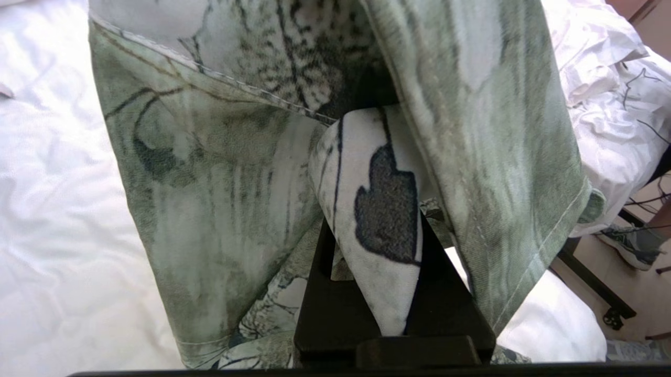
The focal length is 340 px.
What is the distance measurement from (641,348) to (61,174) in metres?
1.54

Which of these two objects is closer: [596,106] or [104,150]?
[104,150]

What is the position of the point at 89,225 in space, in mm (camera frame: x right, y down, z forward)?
(-295, 37, 403)

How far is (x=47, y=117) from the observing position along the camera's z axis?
47.7cm

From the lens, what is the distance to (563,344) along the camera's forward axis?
45.6 centimetres

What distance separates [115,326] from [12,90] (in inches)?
15.76

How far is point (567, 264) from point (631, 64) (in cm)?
71.7

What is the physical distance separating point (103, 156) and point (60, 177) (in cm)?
5.6

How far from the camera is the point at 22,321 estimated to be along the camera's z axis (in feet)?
1.07

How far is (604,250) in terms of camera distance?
143.2 cm

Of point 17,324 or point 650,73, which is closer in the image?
point 17,324

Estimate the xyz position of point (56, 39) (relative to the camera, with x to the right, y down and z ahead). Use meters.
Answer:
(-0.475, -0.268, 0.571)

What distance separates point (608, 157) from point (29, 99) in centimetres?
120.7

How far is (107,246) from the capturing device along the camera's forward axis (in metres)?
0.40

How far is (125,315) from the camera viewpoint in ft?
1.18

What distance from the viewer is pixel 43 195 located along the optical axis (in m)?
0.41

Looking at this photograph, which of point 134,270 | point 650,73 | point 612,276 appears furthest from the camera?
point 612,276

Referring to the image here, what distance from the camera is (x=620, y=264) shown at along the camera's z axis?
1400 millimetres

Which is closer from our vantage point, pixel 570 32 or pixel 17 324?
pixel 17 324

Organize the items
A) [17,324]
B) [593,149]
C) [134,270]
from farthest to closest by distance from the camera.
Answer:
[593,149] > [134,270] > [17,324]

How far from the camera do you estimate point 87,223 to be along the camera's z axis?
0.40 metres

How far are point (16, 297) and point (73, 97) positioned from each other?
1.030ft

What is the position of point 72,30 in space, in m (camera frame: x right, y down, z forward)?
(-0.467, -0.294, 0.595)
